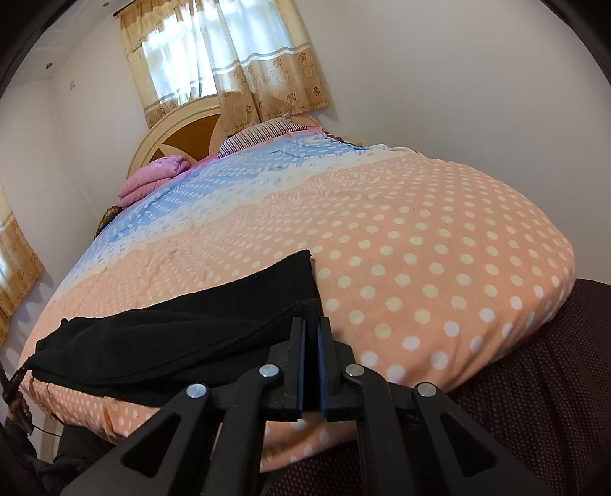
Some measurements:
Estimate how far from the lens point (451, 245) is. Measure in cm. about 15.8 centimetres
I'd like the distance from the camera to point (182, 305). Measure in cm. about 20.9 centimetres
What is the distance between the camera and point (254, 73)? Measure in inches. about 52.7 inches
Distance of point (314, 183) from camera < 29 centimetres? nope
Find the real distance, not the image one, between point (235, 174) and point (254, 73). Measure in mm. about 1250 millimetres
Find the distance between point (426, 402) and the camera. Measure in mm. about 54 millimetres
